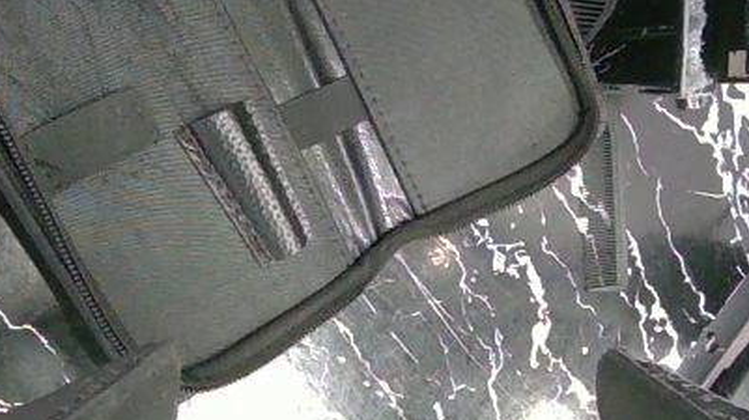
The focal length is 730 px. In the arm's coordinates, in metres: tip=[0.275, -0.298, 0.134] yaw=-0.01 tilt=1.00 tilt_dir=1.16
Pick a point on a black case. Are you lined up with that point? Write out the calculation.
Black case: pixel (240, 55)
Where the gripper would land, going straight down: (219, 332)
Offset right in the image: about 0.006 m
Offset up in the image: about 0.095 m
Image right, in the arm's axes = (cos(yaw), sin(yaw)) = (cos(-0.01), sin(-0.01)) = (1.000, -0.010)
Image up, in the arm's axes = (-sin(yaw), cos(yaw)) = (0.010, 1.000)
Move = offset right * image right + offset up * image up = 0.006 * (1.000, -0.010) + 0.095 * (0.010, 1.000) = (0.007, 0.095) m
New position = tip + move = (0.275, -0.298) + (0.007, 0.095) = (0.282, -0.203) m
Distance to move = sqrt(0.007^2 + 0.095^2) = 0.095 m
Lined up (within 0.02 m)? 0.095 >= 0.02, so no
